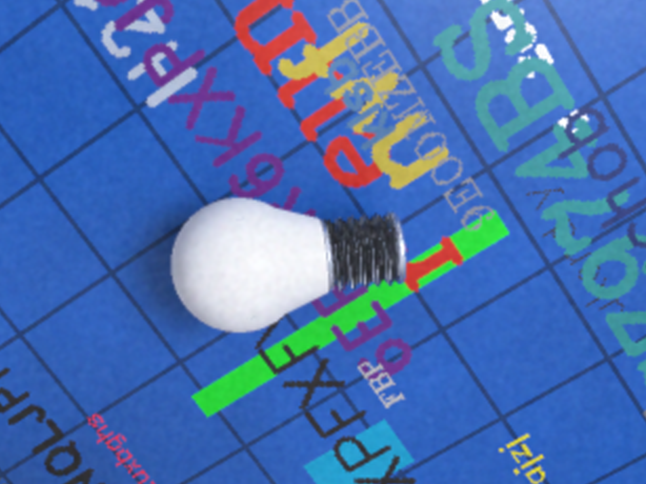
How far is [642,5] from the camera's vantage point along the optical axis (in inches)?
8.04

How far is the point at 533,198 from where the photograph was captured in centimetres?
21.5

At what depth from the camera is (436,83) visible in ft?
0.668

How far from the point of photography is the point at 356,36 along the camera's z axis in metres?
0.198

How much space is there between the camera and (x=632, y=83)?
0.209 meters

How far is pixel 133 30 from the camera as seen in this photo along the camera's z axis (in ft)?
0.625

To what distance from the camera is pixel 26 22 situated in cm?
18.6
